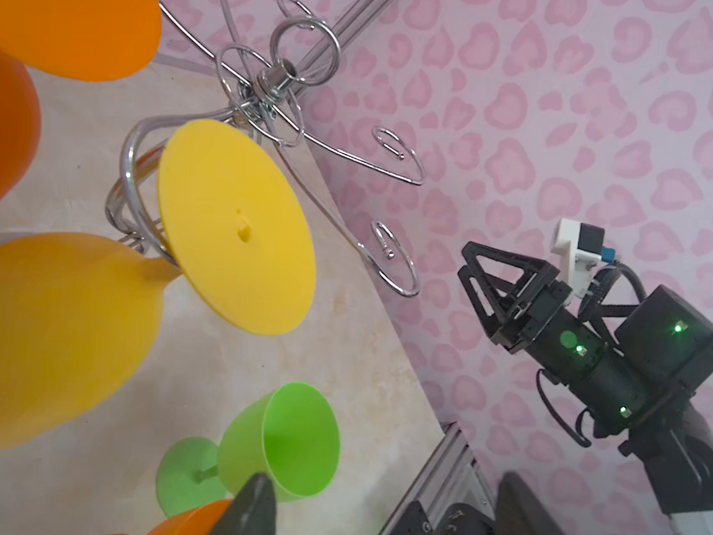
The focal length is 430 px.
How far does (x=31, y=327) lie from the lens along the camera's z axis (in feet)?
0.570

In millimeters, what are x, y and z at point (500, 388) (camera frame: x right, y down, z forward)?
(270, 211, 793)

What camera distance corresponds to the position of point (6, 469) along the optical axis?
0.349 m

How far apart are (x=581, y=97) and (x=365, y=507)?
0.658m

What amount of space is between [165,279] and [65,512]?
11.44 inches

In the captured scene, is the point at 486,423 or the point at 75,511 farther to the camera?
the point at 486,423

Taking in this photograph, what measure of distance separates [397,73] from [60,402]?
29.84 inches

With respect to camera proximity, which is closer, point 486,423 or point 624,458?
point 624,458

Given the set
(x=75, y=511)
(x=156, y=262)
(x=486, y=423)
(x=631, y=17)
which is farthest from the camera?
(x=486, y=423)

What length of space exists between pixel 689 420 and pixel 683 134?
426mm

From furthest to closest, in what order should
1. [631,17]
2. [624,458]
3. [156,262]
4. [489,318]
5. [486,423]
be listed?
[486,423]
[624,458]
[631,17]
[489,318]
[156,262]

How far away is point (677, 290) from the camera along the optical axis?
2.051ft

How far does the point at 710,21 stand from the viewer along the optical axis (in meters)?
0.554

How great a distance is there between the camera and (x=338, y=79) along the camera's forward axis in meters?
0.869

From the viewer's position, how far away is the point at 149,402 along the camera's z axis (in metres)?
0.445

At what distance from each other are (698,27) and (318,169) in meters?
0.641

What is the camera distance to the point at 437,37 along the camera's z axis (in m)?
0.751

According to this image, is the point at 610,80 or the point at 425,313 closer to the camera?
the point at 610,80

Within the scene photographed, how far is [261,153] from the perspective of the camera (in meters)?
0.176

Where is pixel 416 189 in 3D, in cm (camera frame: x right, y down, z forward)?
(11.8, -14.2, 82.3)

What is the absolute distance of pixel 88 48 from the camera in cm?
14.4

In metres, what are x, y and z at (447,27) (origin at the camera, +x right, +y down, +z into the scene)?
(0.163, -0.399, 0.737)

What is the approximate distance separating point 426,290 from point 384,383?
0.675ft
